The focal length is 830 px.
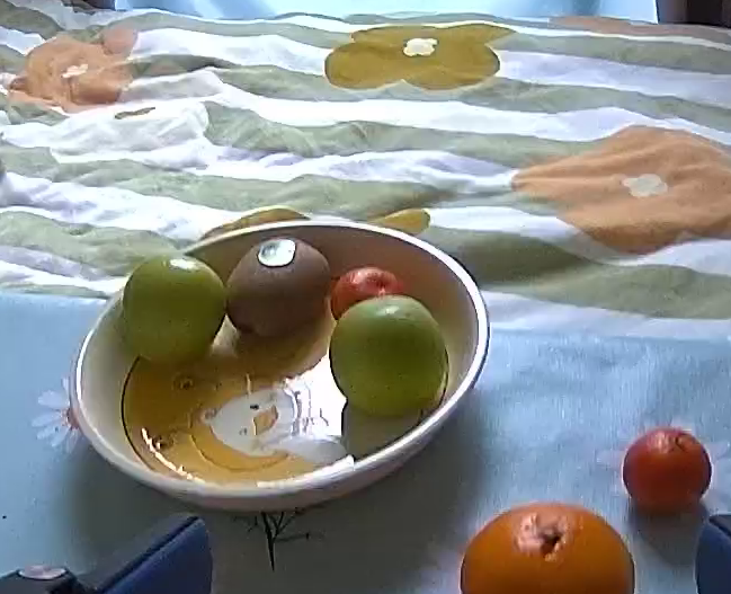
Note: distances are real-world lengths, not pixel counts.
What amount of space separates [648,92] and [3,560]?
99.6cm

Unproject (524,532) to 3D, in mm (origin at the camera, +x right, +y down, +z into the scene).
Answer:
(53, 80, 273)

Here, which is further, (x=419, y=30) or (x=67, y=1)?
(x=67, y=1)

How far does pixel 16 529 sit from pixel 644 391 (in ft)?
1.00

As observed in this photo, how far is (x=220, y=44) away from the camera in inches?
50.54

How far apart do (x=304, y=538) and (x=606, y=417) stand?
5.88 inches

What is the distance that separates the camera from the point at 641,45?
115.6cm

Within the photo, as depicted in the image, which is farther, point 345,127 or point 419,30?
point 419,30

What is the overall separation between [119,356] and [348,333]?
130mm

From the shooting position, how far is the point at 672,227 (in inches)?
31.80

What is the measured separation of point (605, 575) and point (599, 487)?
0.282 feet

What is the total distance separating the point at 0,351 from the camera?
46.8 centimetres

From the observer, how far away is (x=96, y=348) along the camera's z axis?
16.08 inches

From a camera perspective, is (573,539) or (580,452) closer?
(573,539)

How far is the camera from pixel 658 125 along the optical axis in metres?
1.00

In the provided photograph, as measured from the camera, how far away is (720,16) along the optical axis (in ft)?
4.69

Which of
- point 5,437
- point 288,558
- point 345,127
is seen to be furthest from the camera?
point 345,127

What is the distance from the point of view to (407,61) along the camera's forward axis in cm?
119.2

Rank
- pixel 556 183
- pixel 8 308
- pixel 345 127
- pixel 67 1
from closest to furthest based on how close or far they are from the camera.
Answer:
pixel 8 308 < pixel 556 183 < pixel 345 127 < pixel 67 1

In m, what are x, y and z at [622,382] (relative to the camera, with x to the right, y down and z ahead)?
(0.125, 0.041, 0.395)

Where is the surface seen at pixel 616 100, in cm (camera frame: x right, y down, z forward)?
(33.0, -26.4, 106.3)

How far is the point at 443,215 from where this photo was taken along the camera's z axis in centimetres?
83.2

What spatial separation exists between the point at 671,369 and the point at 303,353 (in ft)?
0.61
